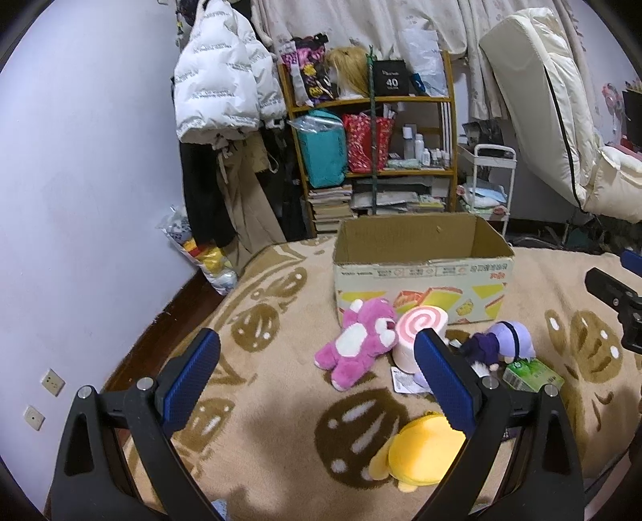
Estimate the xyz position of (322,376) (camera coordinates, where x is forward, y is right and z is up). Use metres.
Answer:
(0.290, 0.006, -0.146)

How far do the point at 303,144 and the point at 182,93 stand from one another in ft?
1.756

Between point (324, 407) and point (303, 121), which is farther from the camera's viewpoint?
point (303, 121)

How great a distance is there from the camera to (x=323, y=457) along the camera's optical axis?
0.203m

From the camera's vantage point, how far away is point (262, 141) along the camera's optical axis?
99.4 centimetres

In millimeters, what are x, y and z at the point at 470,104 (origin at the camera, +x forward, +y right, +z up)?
(894, 780, 802)

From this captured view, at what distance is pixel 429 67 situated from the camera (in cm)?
68.9

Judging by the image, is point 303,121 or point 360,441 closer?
point 360,441

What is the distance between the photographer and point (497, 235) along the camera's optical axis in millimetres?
293

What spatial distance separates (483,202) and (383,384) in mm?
890

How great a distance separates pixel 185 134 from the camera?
58.6 cm

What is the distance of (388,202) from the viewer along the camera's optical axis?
3.516 feet

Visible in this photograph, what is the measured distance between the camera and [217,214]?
971 millimetres

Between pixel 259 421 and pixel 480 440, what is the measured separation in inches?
10.83

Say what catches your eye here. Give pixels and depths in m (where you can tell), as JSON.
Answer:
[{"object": "purple-haired doll", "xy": [502, 344], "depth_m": 0.227}, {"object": "yellow plush", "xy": [417, 453], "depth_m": 0.160}, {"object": "pink swirl roll plush", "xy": [417, 328]}, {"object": "open cardboard box", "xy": [421, 272], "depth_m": 0.274}, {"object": "pink plush bear", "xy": [357, 344], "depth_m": 0.270}, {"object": "green tissue pack", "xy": [530, 372]}]

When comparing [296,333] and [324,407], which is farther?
[296,333]

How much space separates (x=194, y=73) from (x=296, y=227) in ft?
2.844

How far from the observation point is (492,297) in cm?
27.5
